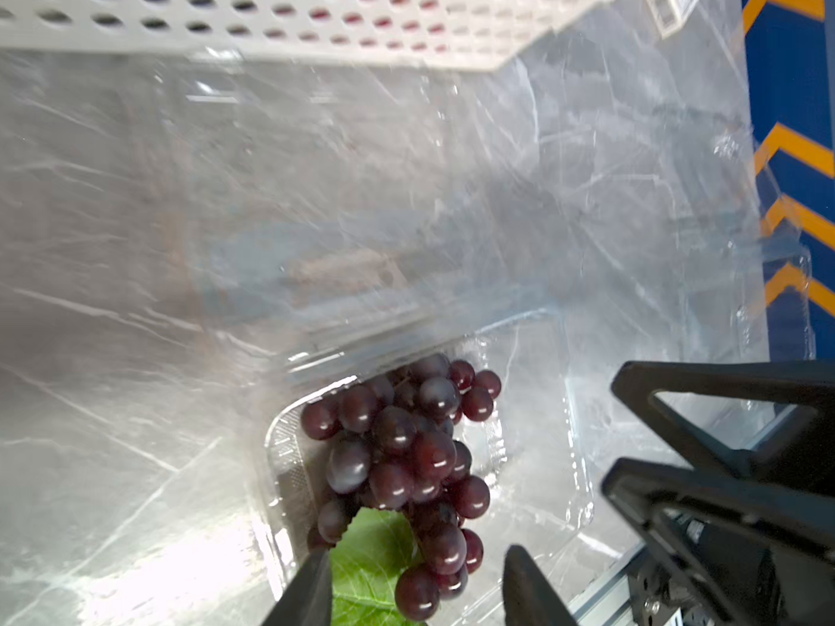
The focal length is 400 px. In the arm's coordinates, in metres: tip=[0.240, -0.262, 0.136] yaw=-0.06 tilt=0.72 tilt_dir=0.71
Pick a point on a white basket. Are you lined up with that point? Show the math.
White basket: at (439, 29)
Spot straight below the gripper: (289, 454)
Error right in the picture ≈ 0.052 m
Error up in the picture ≈ 0.184 m
Picture right, in the arm's axes = (cos(yaw), sin(yaw)) = (cos(-0.06), sin(-0.06)) = (0.998, -0.060)
Picture up, in the arm's axes = (-sin(yaw), cos(yaw)) = (0.060, 0.998)
Move = error right × picture right + error up × picture up = 0.052 × (0.998, -0.060) + 0.184 × (0.060, 0.998) = (0.063, 0.181) m
Goal = tip + move = (0.240, -0.262) + (0.063, 0.181) = (0.303, -0.081) m
Distance to move = √(0.063² + 0.181²) = 0.192 m
Lined up (within 0.02 m)? 0.192 ≥ 0.02, so no
